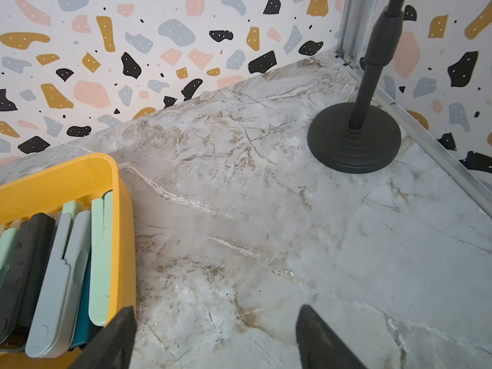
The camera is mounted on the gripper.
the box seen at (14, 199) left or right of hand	left
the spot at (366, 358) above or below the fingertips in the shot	below
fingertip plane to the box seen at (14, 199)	0.231 m
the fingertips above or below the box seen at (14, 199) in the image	below
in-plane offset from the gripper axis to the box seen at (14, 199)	left by 0.298 m and down by 0.080 m
